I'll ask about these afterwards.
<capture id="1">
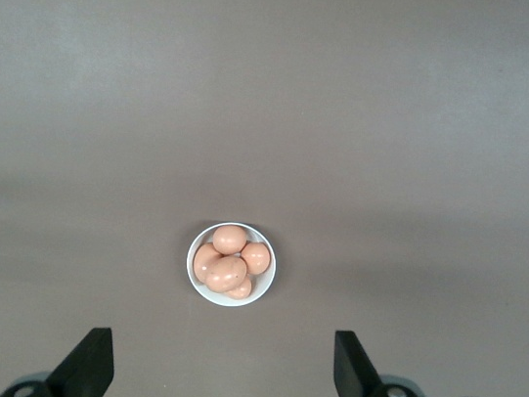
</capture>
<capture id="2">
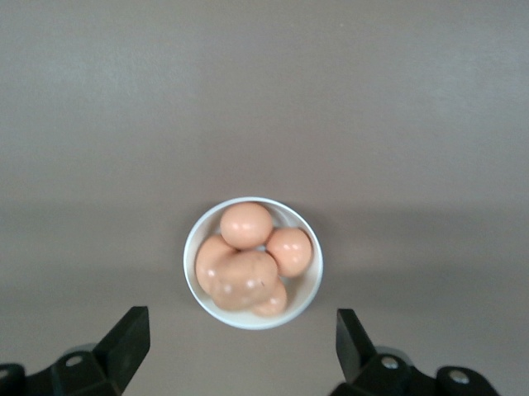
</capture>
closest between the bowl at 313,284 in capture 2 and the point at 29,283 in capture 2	The bowl at 313,284 in capture 2
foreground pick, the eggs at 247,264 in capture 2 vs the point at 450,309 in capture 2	The eggs at 247,264 in capture 2
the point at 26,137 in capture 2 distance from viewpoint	30.4 centimeters
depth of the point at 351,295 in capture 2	32.4 centimeters
